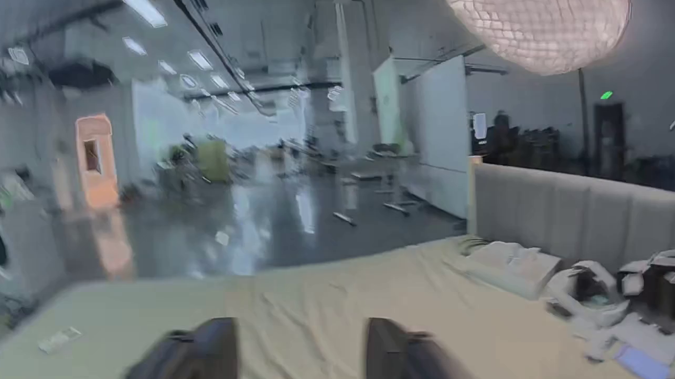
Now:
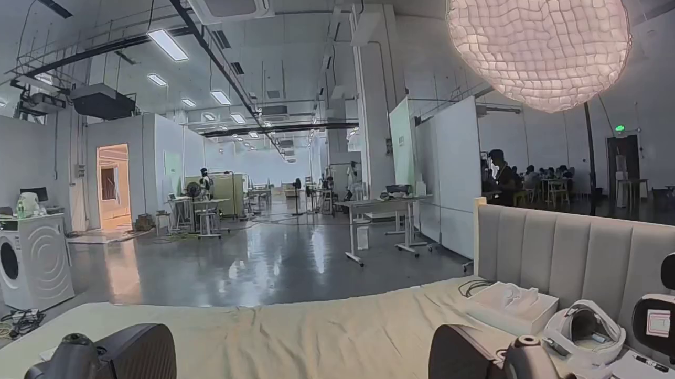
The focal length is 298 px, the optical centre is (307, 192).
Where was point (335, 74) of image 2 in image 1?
[317, 33]
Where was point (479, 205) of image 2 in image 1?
[473, 164]
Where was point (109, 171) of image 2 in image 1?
[90, 144]
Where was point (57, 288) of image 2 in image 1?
[50, 271]
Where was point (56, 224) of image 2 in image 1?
[43, 206]
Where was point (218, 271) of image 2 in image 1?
[206, 238]
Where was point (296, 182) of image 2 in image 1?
[280, 144]
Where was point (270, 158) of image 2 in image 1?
[252, 120]
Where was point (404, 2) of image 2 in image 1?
out of view
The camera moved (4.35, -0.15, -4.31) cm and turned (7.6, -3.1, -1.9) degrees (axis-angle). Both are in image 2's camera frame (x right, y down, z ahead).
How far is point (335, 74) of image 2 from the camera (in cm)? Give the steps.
Same point in image 1: (317, 33)
Lens distortion: too large to triangulate
Depth by eye: about 750.8 cm
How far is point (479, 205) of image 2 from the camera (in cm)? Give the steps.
Same point in image 1: (473, 164)
Lens distortion: too large to triangulate
Depth by eye: about 125.5 cm
